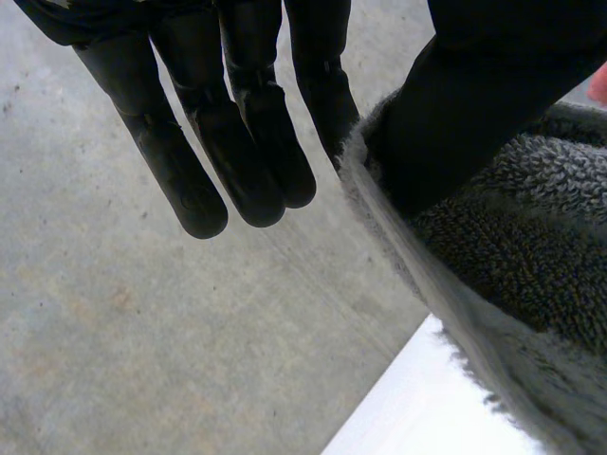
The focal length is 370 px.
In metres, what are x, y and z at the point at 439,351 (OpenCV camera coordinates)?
(0.207, 0.185, 0.568)

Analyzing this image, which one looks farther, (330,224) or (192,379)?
(330,224)

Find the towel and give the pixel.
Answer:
(503, 236)

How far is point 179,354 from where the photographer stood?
0.593 meters

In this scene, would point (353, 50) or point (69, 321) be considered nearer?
point (69, 321)

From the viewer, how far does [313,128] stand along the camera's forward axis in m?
0.732

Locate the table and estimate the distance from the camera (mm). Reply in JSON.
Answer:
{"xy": [426, 417], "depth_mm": 466}

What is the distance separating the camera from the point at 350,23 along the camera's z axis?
80.8 cm

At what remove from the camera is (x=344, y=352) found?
2.147 feet

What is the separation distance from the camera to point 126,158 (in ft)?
2.095

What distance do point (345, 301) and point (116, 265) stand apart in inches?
15.48

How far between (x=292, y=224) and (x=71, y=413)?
0.450 m

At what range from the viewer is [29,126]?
0.613 metres

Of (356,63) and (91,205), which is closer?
(91,205)

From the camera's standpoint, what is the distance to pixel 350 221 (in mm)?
708

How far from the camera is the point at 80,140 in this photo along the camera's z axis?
2.056ft

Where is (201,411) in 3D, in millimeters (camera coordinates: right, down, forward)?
(-162, 286, 583)

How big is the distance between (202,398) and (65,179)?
42.1 centimetres

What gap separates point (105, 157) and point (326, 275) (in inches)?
17.07
